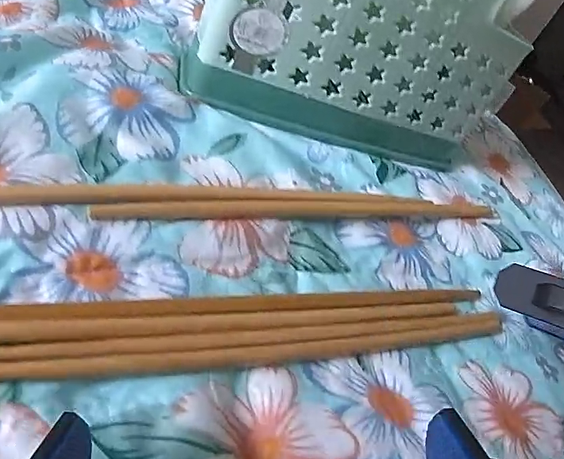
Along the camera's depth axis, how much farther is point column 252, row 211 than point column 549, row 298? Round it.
Approximately 4 centimetres.

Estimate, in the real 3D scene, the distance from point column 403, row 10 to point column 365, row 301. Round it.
Approximately 14 centimetres.

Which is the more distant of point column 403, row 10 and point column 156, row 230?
Point column 403, row 10.

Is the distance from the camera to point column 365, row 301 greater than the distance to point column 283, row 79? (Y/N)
N.

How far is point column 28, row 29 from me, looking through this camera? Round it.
Approximately 22 centimetres.

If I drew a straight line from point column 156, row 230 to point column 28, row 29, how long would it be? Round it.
Approximately 14 centimetres.

